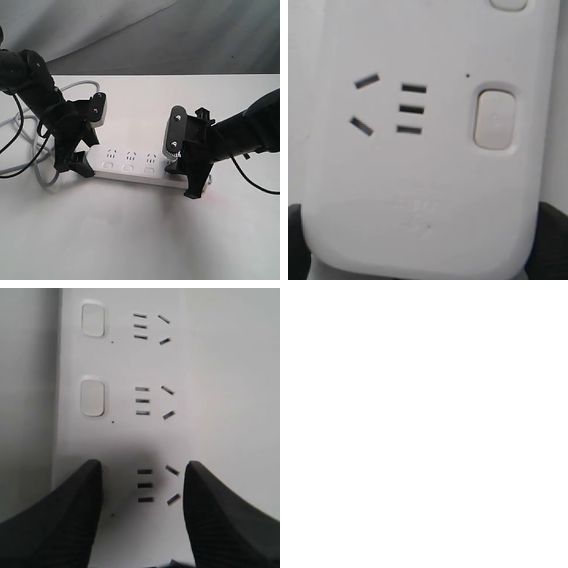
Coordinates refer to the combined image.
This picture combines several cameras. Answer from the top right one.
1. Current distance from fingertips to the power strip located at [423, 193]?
Around 1.0 in to the power strip located at [423, 193].
